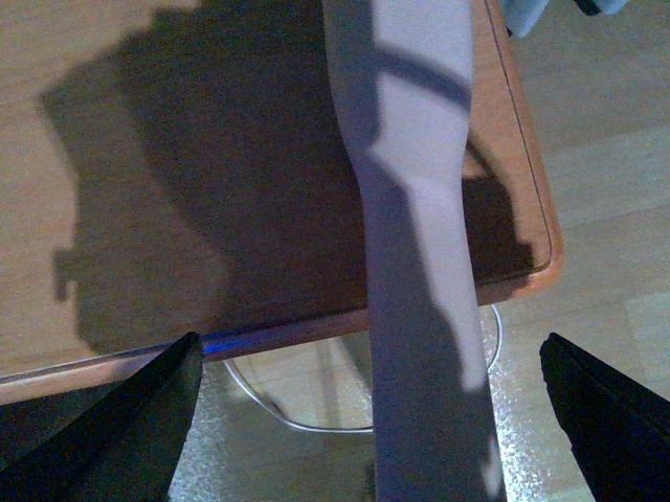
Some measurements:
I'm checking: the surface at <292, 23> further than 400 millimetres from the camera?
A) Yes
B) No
B
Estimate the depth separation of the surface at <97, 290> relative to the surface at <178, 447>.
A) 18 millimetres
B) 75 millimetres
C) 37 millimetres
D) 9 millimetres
B
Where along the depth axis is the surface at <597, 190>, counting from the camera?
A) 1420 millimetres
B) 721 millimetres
B
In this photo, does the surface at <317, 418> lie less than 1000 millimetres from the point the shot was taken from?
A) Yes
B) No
A
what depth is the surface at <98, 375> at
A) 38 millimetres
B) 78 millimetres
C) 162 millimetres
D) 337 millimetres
C
